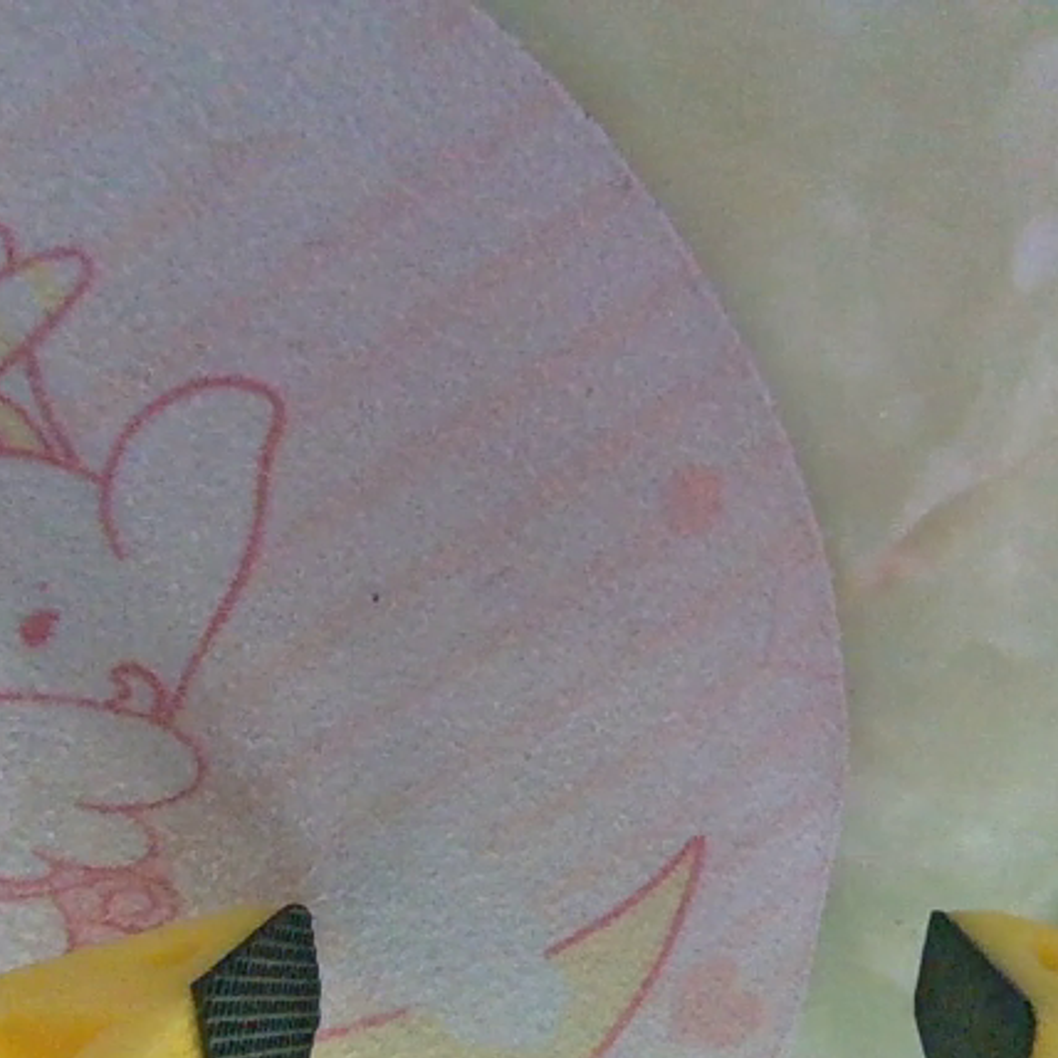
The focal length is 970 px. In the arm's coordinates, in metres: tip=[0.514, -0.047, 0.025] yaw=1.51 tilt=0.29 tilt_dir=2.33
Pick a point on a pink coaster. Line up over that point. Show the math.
Pink coaster: at (307, 498)
Going straight down, the gripper lands at: (602, 860)
Offset right in the image ≈ -0.026 m
Offset up in the image ≈ 0.039 m
Image right, in the arm's axes = (cos(yaw), sin(yaw)) = (cos(1.51), sin(1.51)) = (0.061, 0.998)
Image up, in the arm's axes = (-sin(yaw), cos(yaw)) = (-0.998, 0.061)
Move = offset right × image right + offset up × image up = -0.026 × (0.061, 0.998) + 0.039 × (-0.998, 0.061) = (-0.041, -0.024) m
New position = tip + move = (0.514, -0.047) + (-0.041, -0.024) = (0.473, -0.071) m
Distance to move = √((-0.041)² + (-0.024)²) = 0.048 m
Lined up before moving (within 0.02 m)? 0.048 ≥ 0.02, so no
